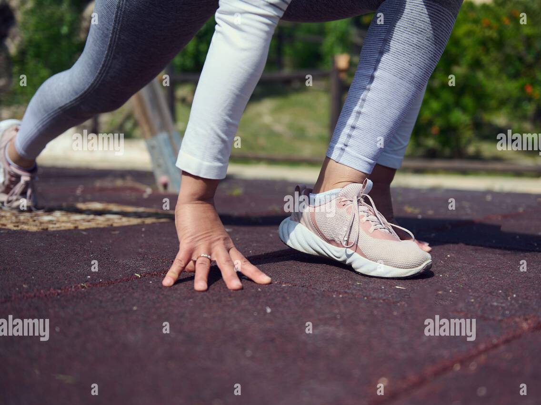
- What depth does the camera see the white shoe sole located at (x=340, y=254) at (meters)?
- 1.56 m
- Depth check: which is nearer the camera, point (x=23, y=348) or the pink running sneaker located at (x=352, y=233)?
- point (x=23, y=348)
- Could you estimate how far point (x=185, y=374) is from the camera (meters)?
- 1.12 m
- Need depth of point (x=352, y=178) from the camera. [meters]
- 1.58 m
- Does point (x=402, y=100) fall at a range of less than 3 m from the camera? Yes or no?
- yes
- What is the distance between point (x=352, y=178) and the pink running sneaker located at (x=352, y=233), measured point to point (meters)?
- 0.10 m
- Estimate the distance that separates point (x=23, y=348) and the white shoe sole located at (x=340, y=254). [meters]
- 0.56 m
